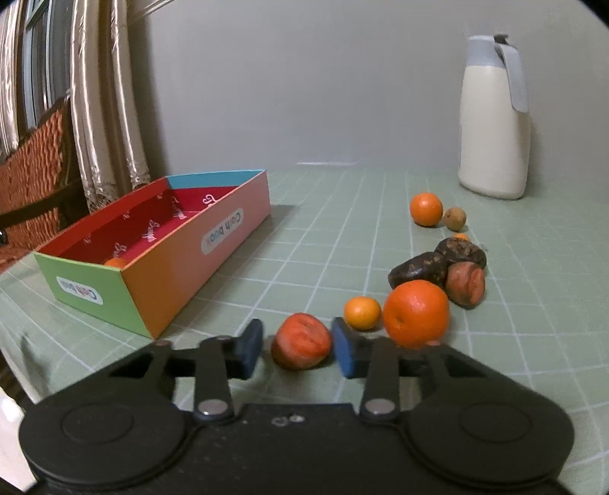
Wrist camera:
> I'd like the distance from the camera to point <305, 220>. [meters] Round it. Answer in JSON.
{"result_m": 0.34}
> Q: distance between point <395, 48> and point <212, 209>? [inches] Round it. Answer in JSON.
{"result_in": 19}
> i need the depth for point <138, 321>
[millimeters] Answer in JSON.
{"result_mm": 168}
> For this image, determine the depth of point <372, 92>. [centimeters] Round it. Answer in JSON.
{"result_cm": 48}
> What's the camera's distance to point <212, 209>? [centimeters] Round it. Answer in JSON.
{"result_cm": 23}
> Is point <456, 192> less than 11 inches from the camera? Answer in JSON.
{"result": false}
